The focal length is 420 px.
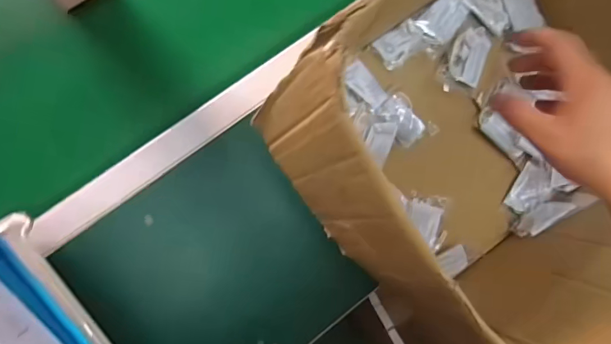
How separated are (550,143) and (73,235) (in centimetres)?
51.5

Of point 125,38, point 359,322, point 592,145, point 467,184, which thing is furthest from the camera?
point 359,322

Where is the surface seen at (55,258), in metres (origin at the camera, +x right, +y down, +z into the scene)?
(-0.300, 0.104, 0.506)

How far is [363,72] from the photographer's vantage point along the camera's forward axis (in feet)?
1.867

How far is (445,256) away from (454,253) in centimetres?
1.3

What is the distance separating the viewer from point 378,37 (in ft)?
1.913

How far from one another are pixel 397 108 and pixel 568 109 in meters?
0.273

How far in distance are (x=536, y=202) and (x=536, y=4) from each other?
28.5cm

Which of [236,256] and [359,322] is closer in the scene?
[236,256]

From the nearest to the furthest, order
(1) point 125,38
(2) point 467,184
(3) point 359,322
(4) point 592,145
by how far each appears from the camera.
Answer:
(4) point 592,145 → (1) point 125,38 → (2) point 467,184 → (3) point 359,322

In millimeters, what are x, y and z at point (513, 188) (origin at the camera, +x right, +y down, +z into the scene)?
(304, 24, 619)

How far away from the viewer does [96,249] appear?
20.98 inches

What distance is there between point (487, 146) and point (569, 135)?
31.9 centimetres

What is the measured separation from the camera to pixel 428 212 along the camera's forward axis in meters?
0.581

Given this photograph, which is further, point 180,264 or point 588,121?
point 180,264

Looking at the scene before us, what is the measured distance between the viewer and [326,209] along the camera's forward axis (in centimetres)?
42.5

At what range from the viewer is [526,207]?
2.000 feet

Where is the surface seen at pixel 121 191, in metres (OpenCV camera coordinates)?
(-0.235, 0.025, 0.539)

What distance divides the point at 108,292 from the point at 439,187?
0.476m

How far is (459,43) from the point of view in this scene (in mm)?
594

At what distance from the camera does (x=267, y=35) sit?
24.81 inches

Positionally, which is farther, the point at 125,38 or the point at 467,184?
the point at 467,184

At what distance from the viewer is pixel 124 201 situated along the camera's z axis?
1.788ft
